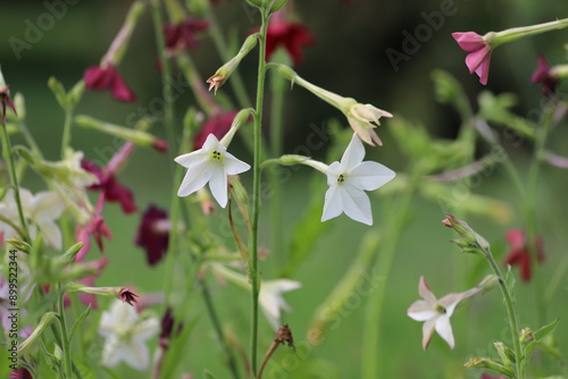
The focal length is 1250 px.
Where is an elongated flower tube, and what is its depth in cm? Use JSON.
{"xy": [344, 104], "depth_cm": 78.8}
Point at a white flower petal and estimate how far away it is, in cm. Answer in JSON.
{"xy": [370, 176], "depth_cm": 76.3}
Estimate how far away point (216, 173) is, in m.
0.765
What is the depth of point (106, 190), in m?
0.996
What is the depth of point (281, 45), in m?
1.174
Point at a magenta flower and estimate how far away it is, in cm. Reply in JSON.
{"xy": [92, 230], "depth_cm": 89.2}
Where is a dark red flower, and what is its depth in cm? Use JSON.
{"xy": [153, 234], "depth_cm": 107.8}
